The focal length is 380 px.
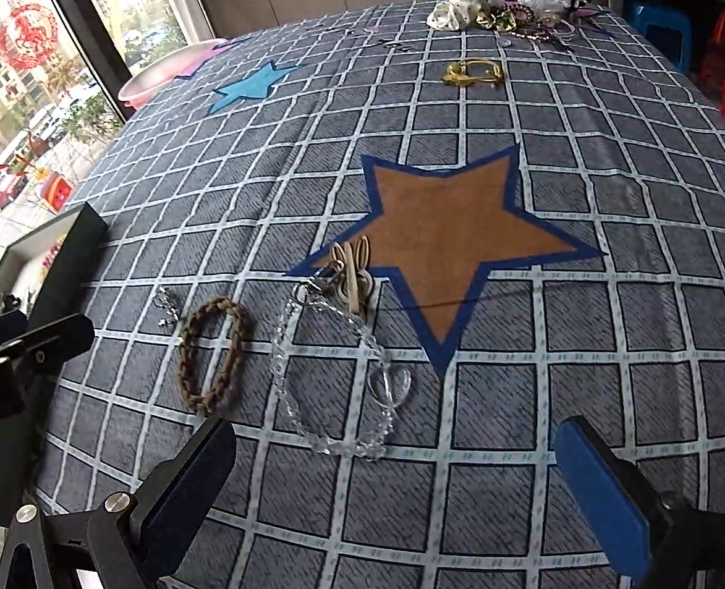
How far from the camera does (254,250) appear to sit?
0.735 feet

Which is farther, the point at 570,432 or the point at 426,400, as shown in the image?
the point at 426,400

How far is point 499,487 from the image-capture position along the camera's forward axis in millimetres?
126

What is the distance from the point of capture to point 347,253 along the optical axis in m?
0.204

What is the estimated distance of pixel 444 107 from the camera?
26.9cm

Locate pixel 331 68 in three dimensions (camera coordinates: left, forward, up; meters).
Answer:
(0.038, 0.362, 0.246)

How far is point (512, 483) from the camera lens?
12.5cm

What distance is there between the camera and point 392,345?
170mm

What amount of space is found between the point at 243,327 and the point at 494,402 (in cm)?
12.8

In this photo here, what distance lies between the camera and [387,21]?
1.432 feet

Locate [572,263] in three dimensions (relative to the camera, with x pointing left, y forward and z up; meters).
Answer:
(-0.104, 0.169, 0.016)

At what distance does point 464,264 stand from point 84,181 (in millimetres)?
508

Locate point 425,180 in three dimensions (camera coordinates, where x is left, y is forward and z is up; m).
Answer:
(-0.038, 0.225, 0.071)

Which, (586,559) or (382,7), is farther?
(382,7)

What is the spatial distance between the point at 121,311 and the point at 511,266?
0.254 metres

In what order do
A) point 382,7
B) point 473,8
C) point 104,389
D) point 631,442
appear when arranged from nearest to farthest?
point 631,442 < point 104,389 < point 473,8 < point 382,7

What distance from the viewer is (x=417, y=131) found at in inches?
10.12

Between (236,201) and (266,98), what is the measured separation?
0.567ft

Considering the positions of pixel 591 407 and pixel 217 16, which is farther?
pixel 217 16

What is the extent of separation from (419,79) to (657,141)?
21.1 cm

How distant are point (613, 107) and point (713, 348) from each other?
0.219 m

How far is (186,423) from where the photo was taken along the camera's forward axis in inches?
6.80

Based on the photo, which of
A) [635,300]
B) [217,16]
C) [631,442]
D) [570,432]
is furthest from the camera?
[217,16]
